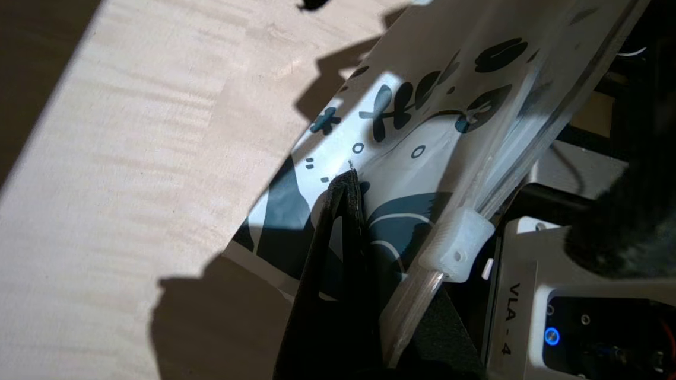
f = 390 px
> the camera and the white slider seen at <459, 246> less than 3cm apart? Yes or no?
No.
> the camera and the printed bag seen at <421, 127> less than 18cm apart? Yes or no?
Yes.
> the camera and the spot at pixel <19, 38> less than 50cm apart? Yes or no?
Yes.
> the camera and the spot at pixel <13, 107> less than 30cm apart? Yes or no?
Yes.
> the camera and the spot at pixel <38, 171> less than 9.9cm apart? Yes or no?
No.
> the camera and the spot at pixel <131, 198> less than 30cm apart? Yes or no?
Yes.
